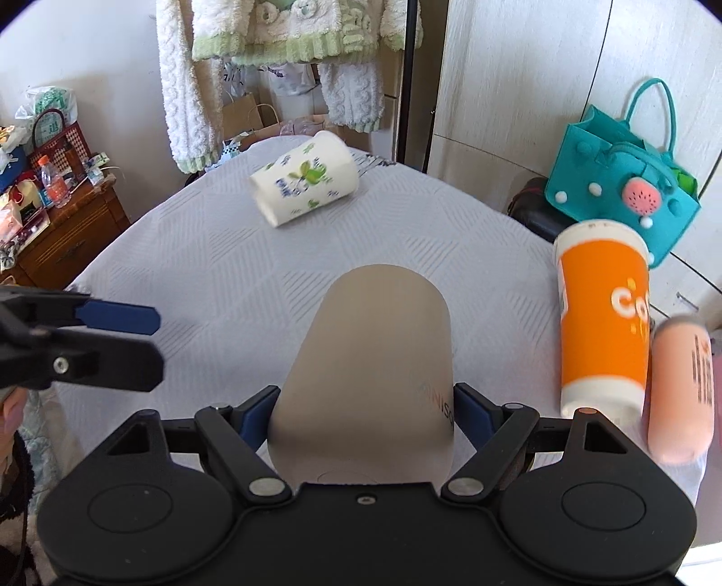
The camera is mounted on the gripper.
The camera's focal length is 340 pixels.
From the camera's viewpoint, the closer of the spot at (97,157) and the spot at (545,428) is the spot at (545,428).
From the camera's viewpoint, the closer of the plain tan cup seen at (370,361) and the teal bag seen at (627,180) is the plain tan cup.
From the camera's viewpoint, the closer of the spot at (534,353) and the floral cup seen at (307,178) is the spot at (534,353).
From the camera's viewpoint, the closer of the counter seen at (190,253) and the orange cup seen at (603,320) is the orange cup.
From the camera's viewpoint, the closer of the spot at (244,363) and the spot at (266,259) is the spot at (244,363).
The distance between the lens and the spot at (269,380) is 8.2 inches.
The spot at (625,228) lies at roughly 7.6 inches from the camera.
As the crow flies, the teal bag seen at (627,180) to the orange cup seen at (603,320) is 18.3 inches.
